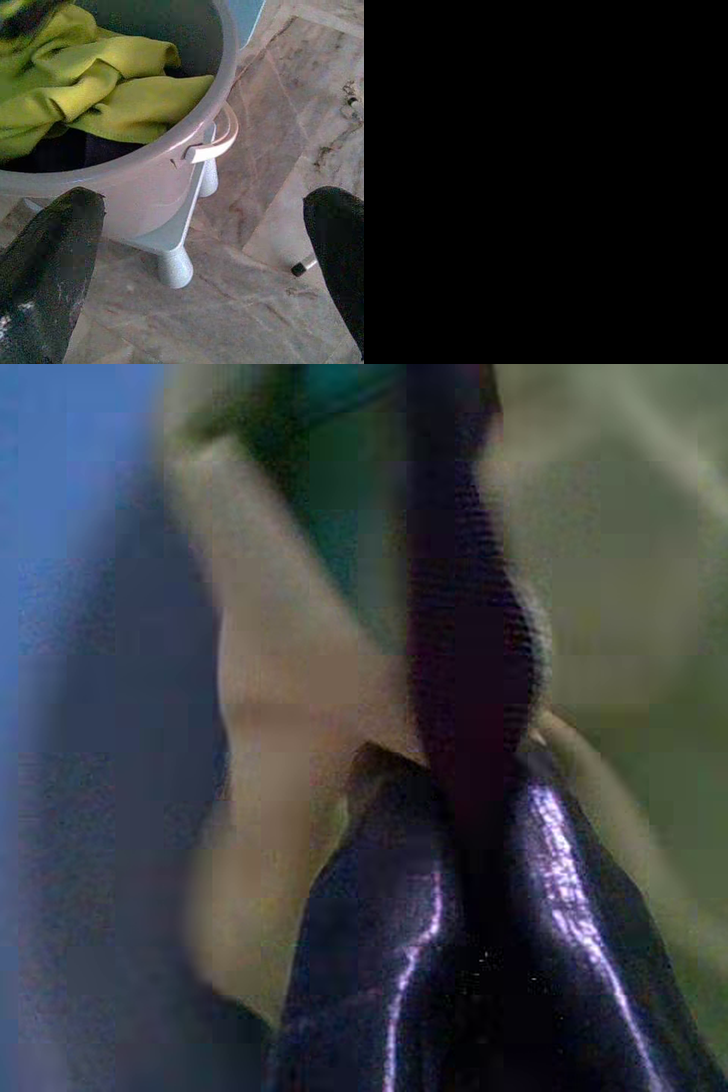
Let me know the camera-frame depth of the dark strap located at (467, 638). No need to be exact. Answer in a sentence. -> The dark strap located at (467, 638) is at a depth of 0.06 meters.
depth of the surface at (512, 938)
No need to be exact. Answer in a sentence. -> The camera sees the surface at (512, 938) at a depth of 0.06 meters.
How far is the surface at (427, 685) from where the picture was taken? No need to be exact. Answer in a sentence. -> Looking through the camera, the surface at (427, 685) is about 0.06 meters away.
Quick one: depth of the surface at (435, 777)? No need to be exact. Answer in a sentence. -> The surface at (435, 777) sits 0.07 meters from the camera.
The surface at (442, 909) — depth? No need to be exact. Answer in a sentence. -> Along the camera's viewing axis, the surface at (442, 909) is 0.06 meters out.
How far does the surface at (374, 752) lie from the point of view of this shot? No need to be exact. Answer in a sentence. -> In camera coordinates, the surface at (374, 752) has a depth of 0.08 meters.
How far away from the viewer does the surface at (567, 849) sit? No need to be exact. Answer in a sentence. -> The distance from the camera to the surface at (567, 849) is 0.06 meters.
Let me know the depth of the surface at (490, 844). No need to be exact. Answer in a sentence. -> The surface at (490, 844) appears at a camera distance of 0.06 meters.
